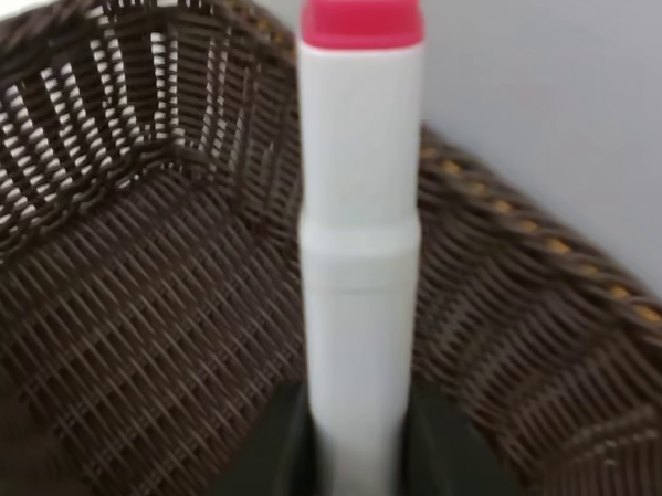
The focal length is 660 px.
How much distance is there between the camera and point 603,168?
0.790 feet

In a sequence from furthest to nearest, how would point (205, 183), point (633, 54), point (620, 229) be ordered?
point (205, 183) > point (620, 229) > point (633, 54)

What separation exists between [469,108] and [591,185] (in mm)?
58

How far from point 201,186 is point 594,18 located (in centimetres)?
19.1

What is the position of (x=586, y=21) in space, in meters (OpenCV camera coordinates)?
(0.083, -0.074, 0.219)

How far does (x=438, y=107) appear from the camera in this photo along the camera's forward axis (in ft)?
0.926

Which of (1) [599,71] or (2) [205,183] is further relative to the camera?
(2) [205,183]

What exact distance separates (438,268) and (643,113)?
0.096 meters

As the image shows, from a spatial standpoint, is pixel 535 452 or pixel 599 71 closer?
pixel 599 71

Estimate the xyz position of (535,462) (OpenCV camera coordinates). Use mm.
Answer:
(81, 85, 267)

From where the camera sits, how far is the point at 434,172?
0.250 meters

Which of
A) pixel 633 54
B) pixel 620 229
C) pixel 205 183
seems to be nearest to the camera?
pixel 633 54

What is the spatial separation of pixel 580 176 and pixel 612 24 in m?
0.058

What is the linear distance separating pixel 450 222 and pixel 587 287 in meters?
0.057

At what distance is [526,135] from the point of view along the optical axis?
0.259 m

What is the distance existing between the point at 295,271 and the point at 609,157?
0.468 feet

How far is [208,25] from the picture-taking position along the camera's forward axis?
281 mm

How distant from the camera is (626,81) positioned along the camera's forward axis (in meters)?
0.218

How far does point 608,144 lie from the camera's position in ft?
0.769

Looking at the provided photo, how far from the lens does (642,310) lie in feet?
0.714

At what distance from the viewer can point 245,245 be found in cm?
31.4

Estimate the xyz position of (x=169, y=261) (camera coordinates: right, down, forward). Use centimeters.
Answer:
(-7.4, 0.6, 30.8)
